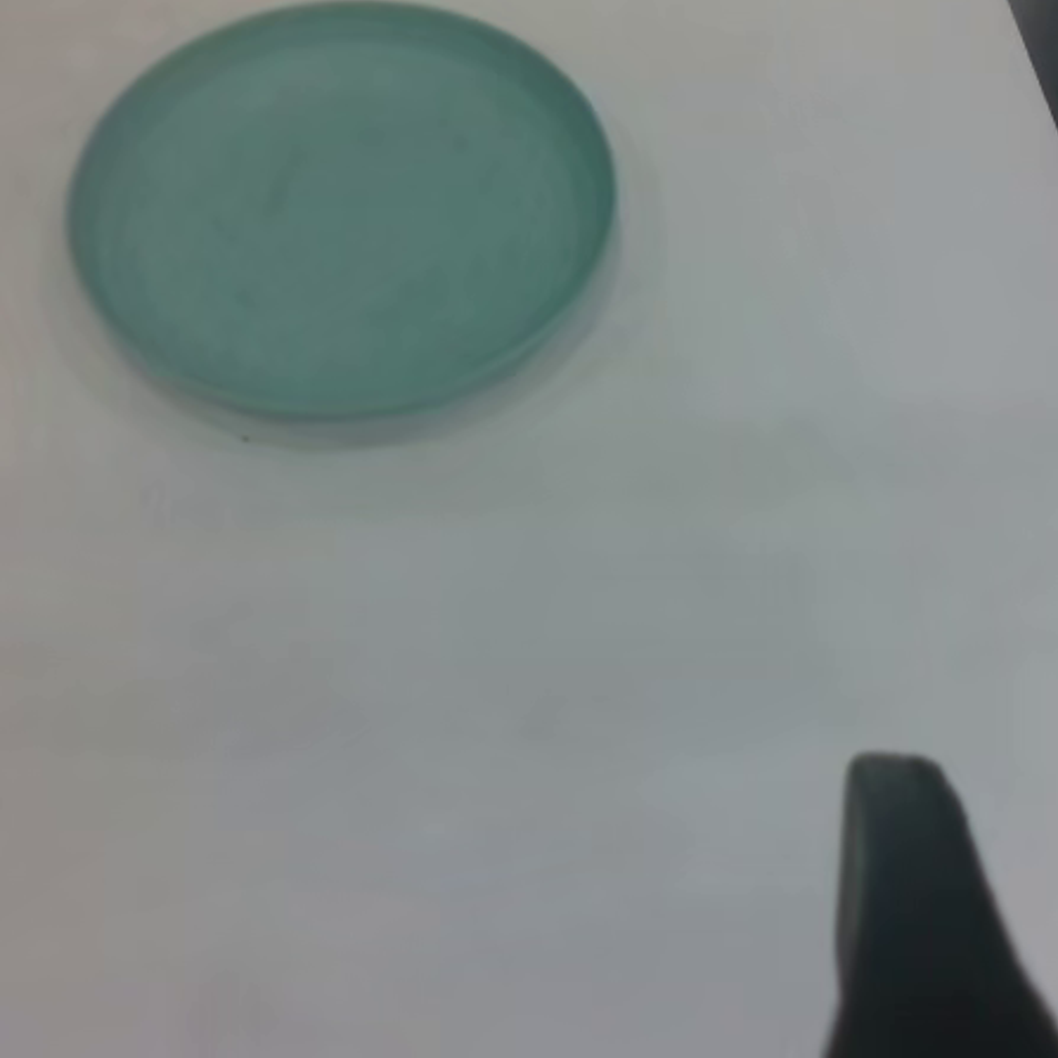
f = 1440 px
**Question:** The green plate width, in cm? Return JSON.
**Answer:** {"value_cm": 21}

**Question:** what is distance of the green plate to the camera
Use cm. Return JSON.
**Answer:** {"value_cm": 56}

